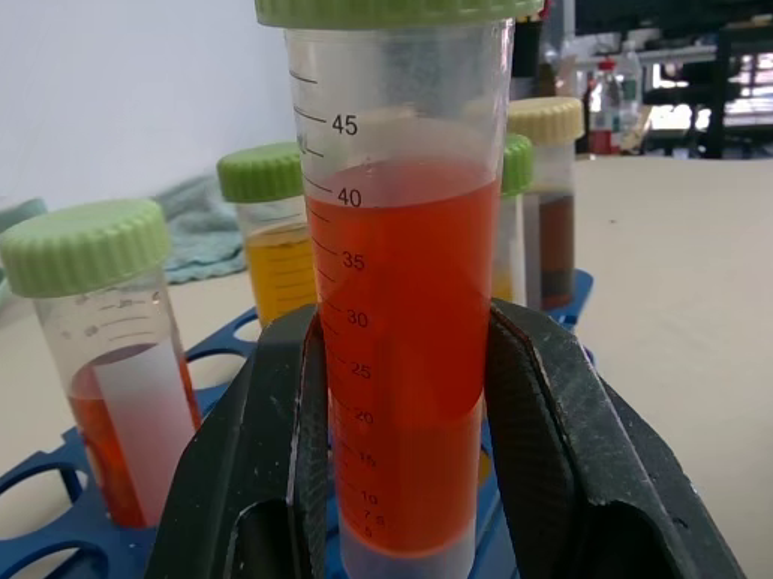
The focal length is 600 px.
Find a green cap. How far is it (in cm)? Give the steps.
Pixel: (83, 249)
Endpoints: (5, 268), (165, 228)
Size in the image = sqrt((165 - 5)^2 + (268 - 228)^2) = 165 px
Real size ≈ 3.4 cm
Distance from the camera = focal length * real size / size in the image = 600 * 3.4 / 165 = 12.4 cm
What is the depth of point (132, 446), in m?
0.134
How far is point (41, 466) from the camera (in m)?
0.169
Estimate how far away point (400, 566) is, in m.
0.101
